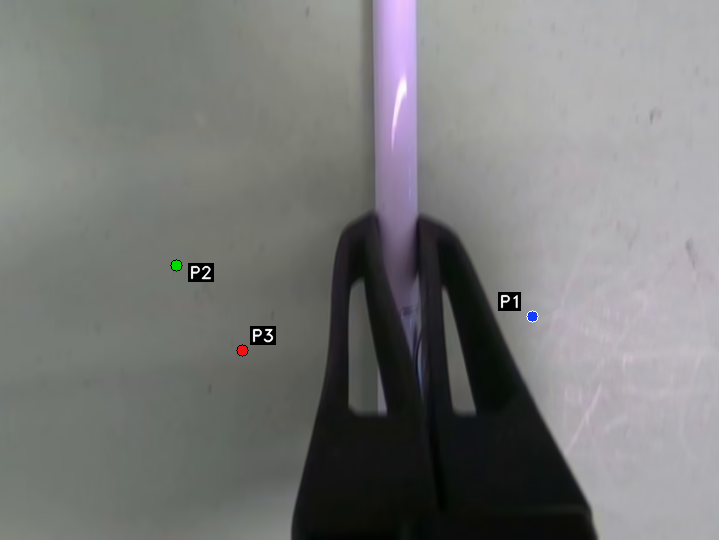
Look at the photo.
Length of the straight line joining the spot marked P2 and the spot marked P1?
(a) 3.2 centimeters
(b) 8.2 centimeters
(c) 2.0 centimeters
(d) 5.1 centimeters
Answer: b
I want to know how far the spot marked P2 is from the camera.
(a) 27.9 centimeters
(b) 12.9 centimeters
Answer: b
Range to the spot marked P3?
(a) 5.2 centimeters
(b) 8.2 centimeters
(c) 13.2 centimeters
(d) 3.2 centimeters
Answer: c
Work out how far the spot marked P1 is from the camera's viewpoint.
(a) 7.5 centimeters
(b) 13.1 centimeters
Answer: b
